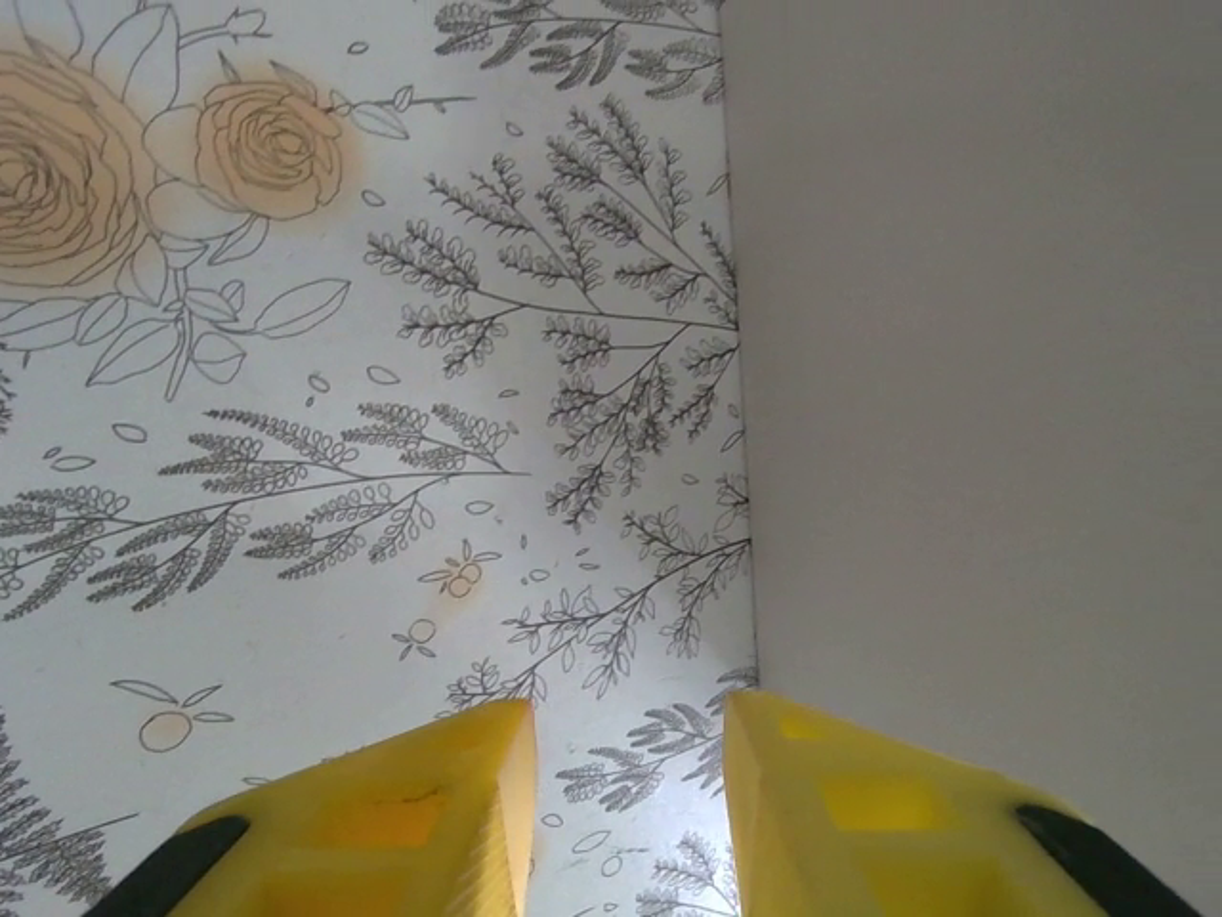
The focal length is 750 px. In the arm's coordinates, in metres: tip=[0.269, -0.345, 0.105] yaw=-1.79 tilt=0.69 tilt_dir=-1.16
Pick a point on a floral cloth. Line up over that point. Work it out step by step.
Floral cloth: pixel (371, 419)
Where the gripper would land: (412, 595)
Offset right in the image ≈ -0.008 m
Offset up in the image ≈ 0.039 m
Image right, in the arm's axes = (cos(yaw), sin(yaw)) = (cos(-1.79), sin(-1.79)) = (-0.217, -0.976)
Image up, in the arm's axes = (-sin(yaw), cos(yaw)) = (0.976, -0.217)
Move = offset right * image right + offset up * image up = -0.008 * (-0.217, -0.976) + 0.039 * (0.976, -0.217) = (0.040, -0.001) m
Target = tip + move = (0.269, -0.345) + (0.040, -0.001) = (0.309, -0.346) m
Distance to move = sqrt(0.040^2 + (-0.001)^2) = 0.040 m
Already lined up (within 0.02 m)? 0.040 >= 0.02, so no
